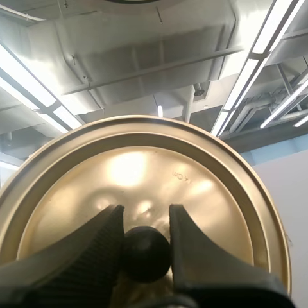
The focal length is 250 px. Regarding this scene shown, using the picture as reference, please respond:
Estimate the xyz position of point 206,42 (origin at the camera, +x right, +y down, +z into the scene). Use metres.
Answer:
(0.438, -0.939, 2.051)

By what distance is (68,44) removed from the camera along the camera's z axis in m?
1.895

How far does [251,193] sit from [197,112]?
196.07 inches

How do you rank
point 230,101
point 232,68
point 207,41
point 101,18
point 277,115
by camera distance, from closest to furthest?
point 101,18 → point 207,41 → point 232,68 → point 230,101 → point 277,115

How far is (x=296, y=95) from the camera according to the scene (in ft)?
12.370

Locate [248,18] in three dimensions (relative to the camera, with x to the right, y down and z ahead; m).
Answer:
(0.743, -1.063, 1.890)

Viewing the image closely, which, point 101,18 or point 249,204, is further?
point 101,18

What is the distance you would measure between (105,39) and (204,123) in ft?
10.990

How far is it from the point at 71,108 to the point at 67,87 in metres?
0.431

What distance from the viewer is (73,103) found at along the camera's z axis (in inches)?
99.25

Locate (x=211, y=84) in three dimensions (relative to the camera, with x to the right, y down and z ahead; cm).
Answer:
(88.2, -106.8, 376.6)

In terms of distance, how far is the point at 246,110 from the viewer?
477.4 centimetres

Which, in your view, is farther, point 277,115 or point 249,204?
point 277,115

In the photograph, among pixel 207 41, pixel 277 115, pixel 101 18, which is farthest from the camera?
pixel 277 115

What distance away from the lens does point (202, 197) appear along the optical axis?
14.9cm

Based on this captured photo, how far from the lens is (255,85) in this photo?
4.229 meters

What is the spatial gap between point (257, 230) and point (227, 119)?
12.326 feet

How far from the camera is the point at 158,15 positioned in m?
1.789

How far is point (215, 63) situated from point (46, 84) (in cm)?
153.7

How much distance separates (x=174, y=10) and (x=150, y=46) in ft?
1.018

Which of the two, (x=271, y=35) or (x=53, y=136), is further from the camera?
(x=53, y=136)

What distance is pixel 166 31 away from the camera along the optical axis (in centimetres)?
187.0

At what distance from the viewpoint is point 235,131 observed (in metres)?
5.479
